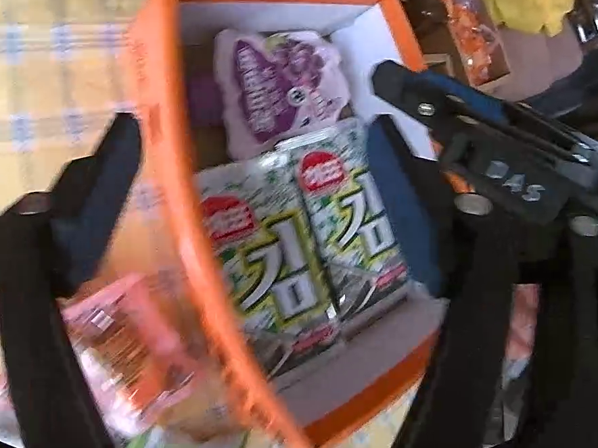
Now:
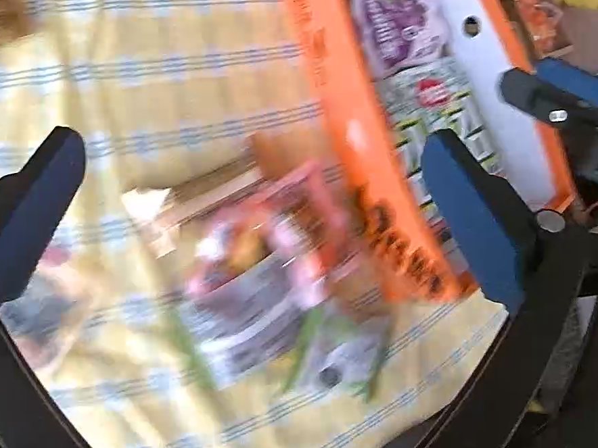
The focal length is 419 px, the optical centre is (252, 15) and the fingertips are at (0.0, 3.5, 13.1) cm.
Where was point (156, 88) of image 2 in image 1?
out of view
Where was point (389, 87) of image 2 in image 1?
[259, 169]
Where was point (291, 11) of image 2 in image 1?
[133, 63]
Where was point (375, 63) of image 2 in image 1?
[244, 136]
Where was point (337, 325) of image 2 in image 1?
out of view
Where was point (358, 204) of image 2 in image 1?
[197, 323]
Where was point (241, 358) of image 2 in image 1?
out of view
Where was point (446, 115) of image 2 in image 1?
[336, 200]
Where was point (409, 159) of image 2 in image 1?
[275, 264]
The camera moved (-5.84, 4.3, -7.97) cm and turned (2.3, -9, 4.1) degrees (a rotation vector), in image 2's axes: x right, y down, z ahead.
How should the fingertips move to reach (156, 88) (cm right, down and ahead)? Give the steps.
Same point in image 1: out of view, so can't triangulate
Depth by eye ≈ 25.1 cm
Right of the camera ≈ -5.9 cm
Down from the camera ≈ 4.6 cm
From the fingertips = (right, down, depth) - fingertips = (-5.9, 4.6, 25.1) - (0.0, 3.5, 13.1) = (-5.9, 1.1, 12.0) cm
Between the fingers? no
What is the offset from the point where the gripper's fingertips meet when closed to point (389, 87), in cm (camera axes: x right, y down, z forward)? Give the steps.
Same point in image 1: (259, 169)
Lens distortion: small
With the camera's turn undone = (259, 169) rotated by (-2.3, 9, -4.1) degrees = (338, 188)
Shift in y = 188 - 87 = 101 px
Pixels from centre = 188 - 15 = 173 px
Depth = (focal length * move down - pixels from centre * move ahead) / shift = (419 * 4.3 - 173 * (-7.97)) / 101 = (1801.7 - (-1378.81)) / 101 = 3180.51 / 101 = 31.5 cm
Right of the camera ≈ 10.8 cm
Down from the camera ≈ 5.7 cm
From the fingertips = (right, down, depth) - fingertips = (10.8, 5.7, 31.5) - (0.0, 3.5, 13.1) = (10.8, 2.2, 18.4) cm
Between the fingers? no
